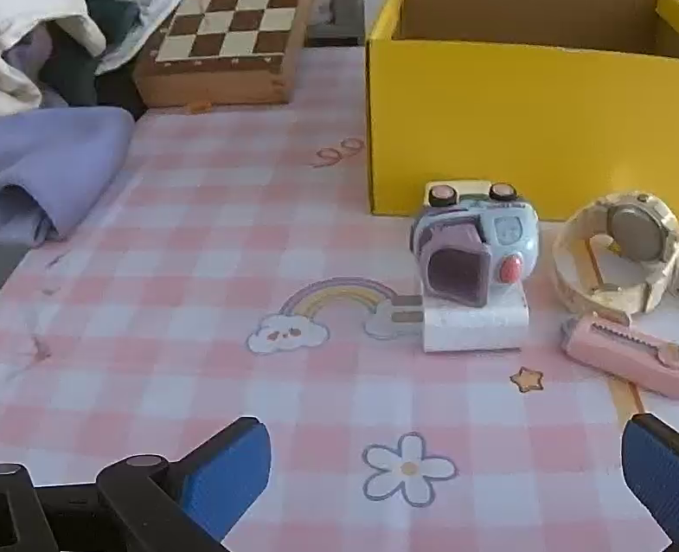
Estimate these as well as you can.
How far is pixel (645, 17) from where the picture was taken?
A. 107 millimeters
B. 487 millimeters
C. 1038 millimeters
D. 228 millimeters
B
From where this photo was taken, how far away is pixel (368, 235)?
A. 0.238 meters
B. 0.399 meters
B
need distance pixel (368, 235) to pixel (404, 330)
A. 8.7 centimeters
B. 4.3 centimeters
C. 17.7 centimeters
A
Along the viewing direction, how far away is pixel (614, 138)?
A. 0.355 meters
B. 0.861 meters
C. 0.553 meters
A
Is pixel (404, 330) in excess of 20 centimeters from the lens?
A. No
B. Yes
B
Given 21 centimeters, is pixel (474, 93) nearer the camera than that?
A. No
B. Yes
A
